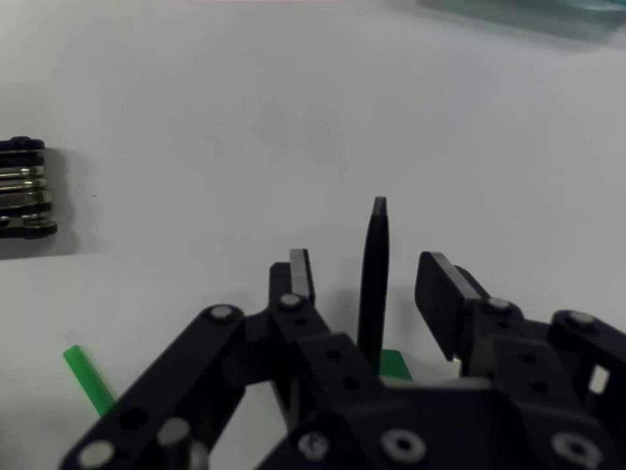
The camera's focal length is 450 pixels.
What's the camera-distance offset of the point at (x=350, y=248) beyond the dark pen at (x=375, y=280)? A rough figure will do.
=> Approx. 0.04 m.
